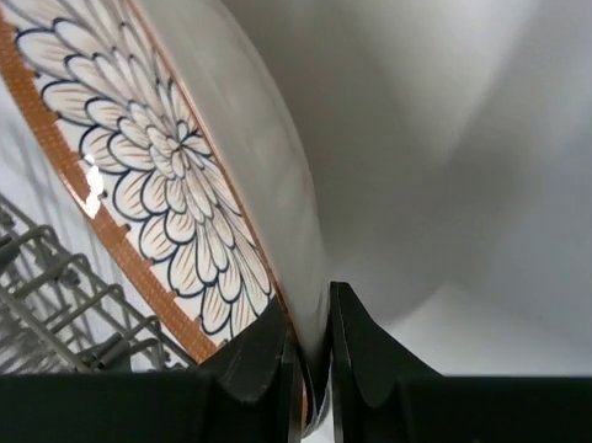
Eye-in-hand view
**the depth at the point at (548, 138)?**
I'd say 11.1 centimetres.

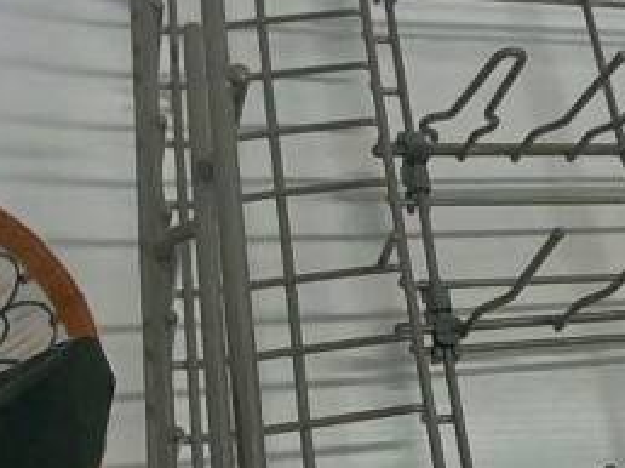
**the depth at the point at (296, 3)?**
I'd say 47.9 centimetres.

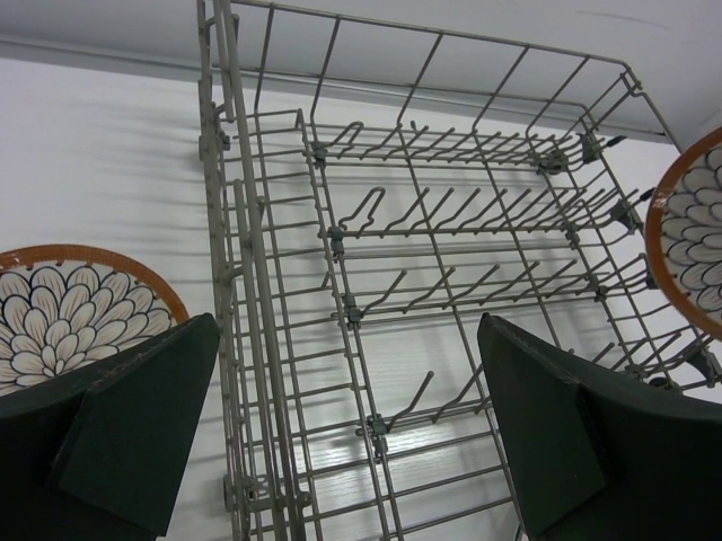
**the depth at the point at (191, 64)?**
I'd say 53.6 centimetres.

